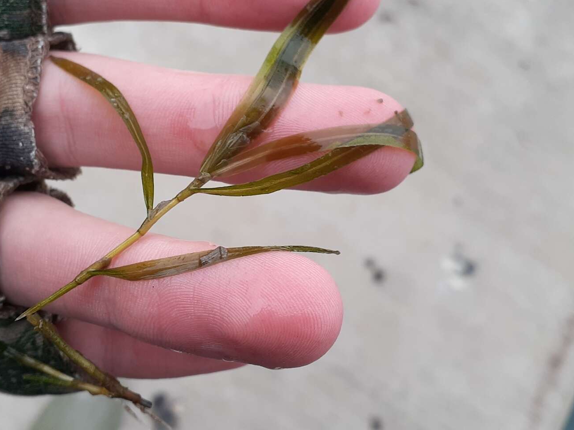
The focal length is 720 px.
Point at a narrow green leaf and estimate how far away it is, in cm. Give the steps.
Location: (196, 260)
Edges: (92, 275), (339, 251)
Span in the image = √((339 − 92)² + (275 − 251)²) = 248 px
Real span ≈ 3.4 cm
Distance = focal length × real span ÷ span in the image = 720 × 3.4 ÷ 248 = 9.9 cm
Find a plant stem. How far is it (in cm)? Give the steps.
Location: (122, 246)
Edges: (16, 318), (207, 179)
Span in the image = √((207 − 16)² + (318 − 179)²) = 236 px
Real span ≈ 3.4 cm
Distance = focal length × real span ÷ span in the image = 720 × 3.4 ÷ 236 = 10.4 cm
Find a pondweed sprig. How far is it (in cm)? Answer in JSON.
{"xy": [240, 150], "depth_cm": 10.9}
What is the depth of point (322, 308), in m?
0.09
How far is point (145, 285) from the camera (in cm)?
10.0
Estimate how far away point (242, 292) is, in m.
0.10
